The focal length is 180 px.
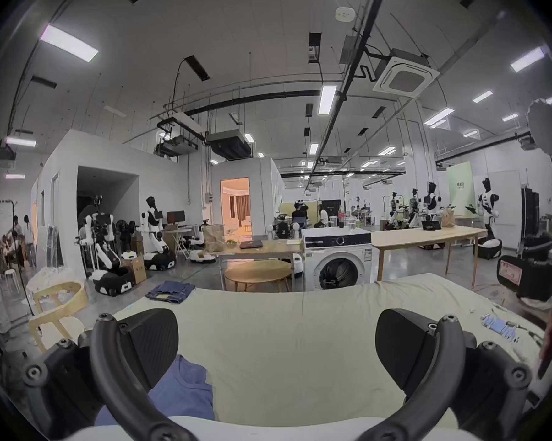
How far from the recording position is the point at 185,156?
5708 millimetres

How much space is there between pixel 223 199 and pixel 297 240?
5.55 metres

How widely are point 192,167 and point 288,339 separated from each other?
6.43 meters

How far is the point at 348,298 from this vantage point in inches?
33.79

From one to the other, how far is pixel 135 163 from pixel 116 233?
75.65 inches

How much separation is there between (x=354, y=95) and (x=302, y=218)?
4.93 metres

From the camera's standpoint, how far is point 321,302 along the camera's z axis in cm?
86.6

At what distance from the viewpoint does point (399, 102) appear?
4.74 metres

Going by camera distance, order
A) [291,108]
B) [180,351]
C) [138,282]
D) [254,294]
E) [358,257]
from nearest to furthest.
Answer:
1. [180,351]
2. [254,294]
3. [358,257]
4. [138,282]
5. [291,108]

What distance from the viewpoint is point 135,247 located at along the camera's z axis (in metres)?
3.66

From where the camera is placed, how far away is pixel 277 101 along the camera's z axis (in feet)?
18.83

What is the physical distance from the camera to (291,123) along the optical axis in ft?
24.22

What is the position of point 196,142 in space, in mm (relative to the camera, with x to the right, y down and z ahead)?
(-2807, -2802, 5590)

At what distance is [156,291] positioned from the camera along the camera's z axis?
0.90m

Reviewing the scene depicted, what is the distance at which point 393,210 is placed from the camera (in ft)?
18.31

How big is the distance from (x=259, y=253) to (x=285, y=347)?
1005 mm

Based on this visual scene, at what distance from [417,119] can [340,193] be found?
4.71 m

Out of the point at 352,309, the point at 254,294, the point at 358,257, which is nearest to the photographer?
the point at 352,309

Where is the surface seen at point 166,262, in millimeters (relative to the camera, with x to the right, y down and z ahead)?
(-2221, 843, 3115)

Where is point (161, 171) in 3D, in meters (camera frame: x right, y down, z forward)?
(-3.566, -1.555, 4.747)

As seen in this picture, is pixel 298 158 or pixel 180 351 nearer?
pixel 180 351

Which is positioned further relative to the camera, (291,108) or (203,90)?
(291,108)

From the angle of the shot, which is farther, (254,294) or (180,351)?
(254,294)
